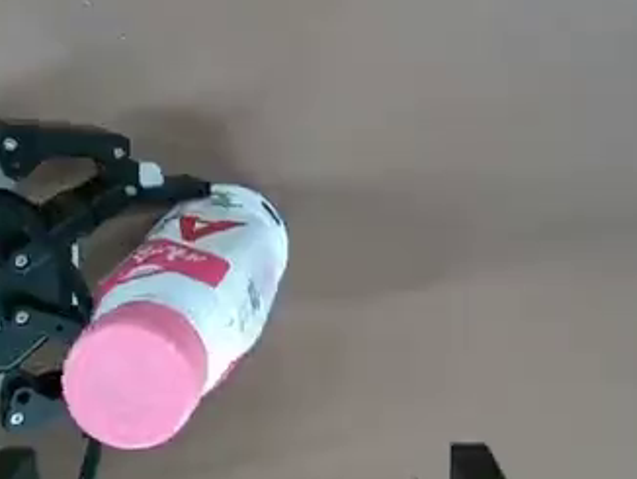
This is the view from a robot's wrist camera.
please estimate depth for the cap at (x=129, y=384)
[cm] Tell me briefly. From the lens, the cap at (x=129, y=384) is about 20.6 cm away.
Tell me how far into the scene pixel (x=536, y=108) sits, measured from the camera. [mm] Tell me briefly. Relative to the camera, pixel (x=536, y=108) sits at a depth of 388 mm.
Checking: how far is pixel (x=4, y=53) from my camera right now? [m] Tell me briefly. In this image, the depth of pixel (x=4, y=53) is roughly 0.391 m.
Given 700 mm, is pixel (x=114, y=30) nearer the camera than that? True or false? true
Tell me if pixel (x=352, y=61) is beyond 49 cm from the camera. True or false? false
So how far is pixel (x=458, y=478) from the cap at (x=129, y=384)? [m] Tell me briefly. A string stretched from pixel (x=458, y=478) to the cap at (x=129, y=384) would measure 0.105 m.
